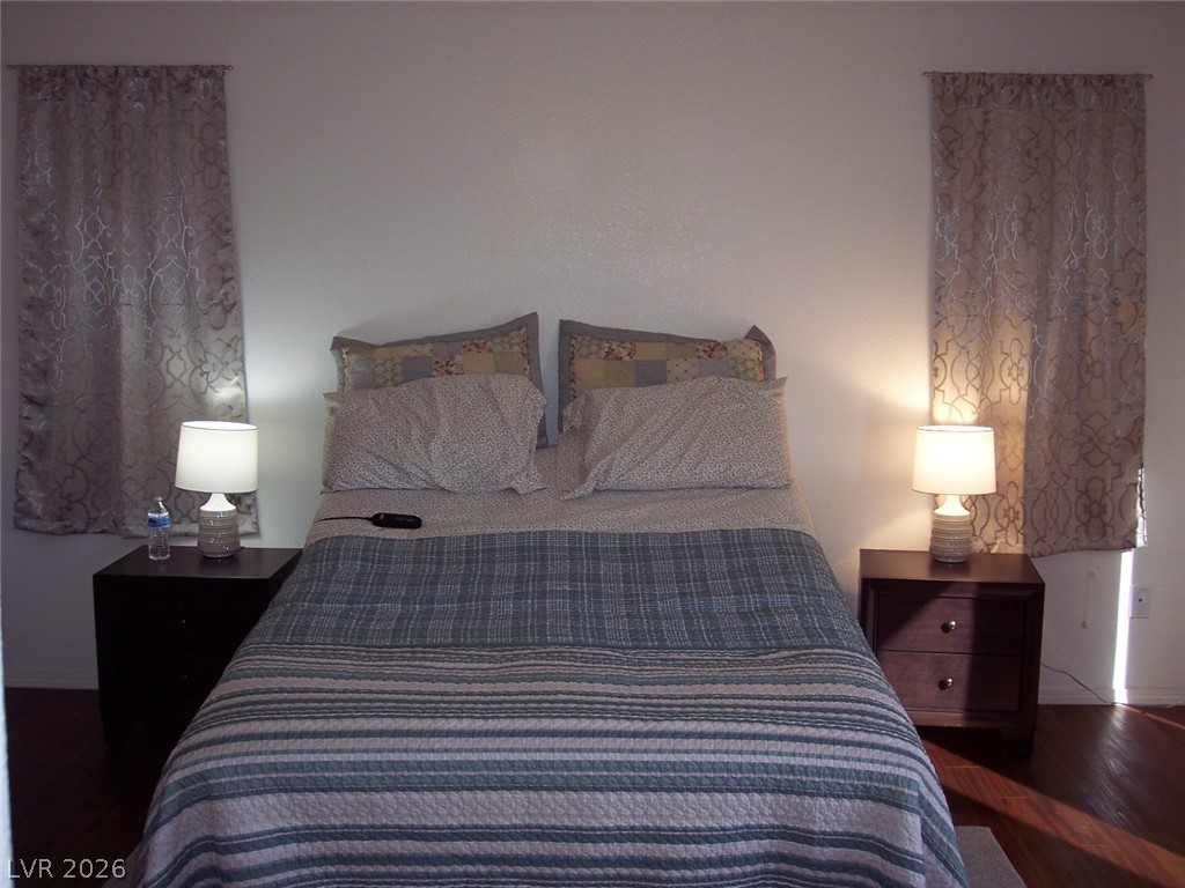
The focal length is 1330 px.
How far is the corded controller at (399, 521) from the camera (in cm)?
400.9
